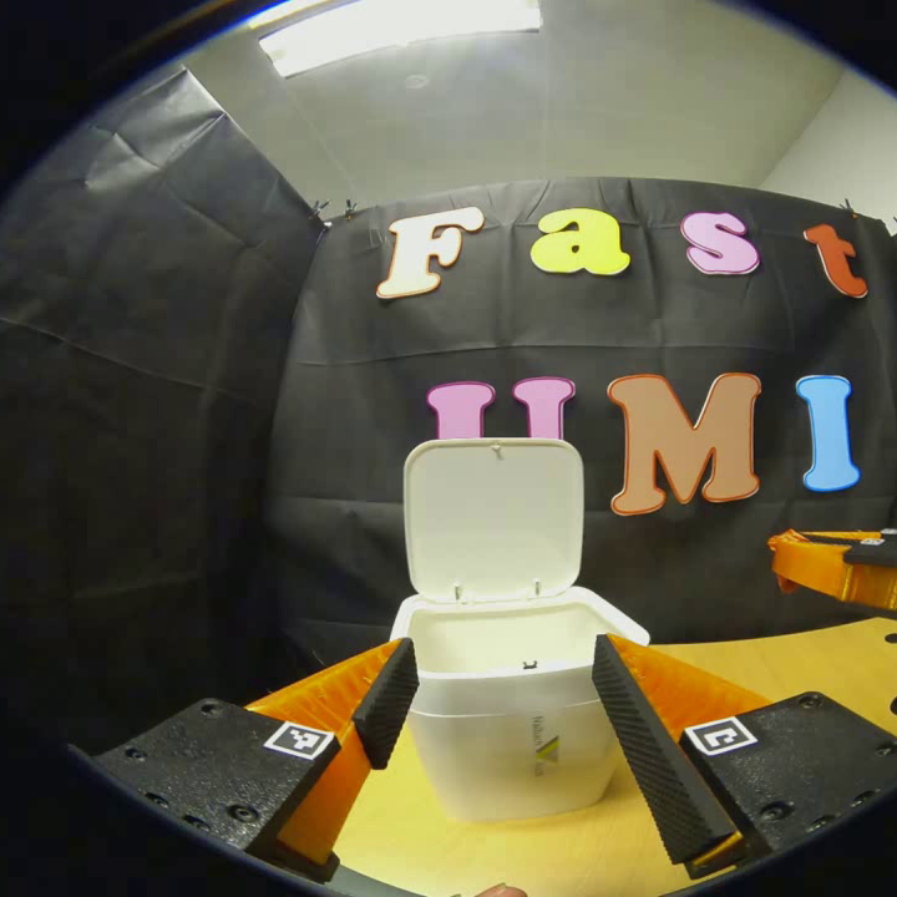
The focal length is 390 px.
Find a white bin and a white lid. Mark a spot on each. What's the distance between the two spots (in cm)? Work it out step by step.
White bin: at (513, 552), depth ≈ 41.3 cm
White lid: at (491, 487), depth ≈ 40.6 cm
Offset in the image plane ≈ 8.5 cm
Depth offset = 41.3 - 40.6 = 0.7 cm
Straight-line distance = √(offset in the image plane² + depth offset²) = √(8.5² + 0.7²) = 8.5 cm
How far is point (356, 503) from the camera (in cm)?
83.3
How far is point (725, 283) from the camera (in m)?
0.705
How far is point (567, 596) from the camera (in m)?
0.412
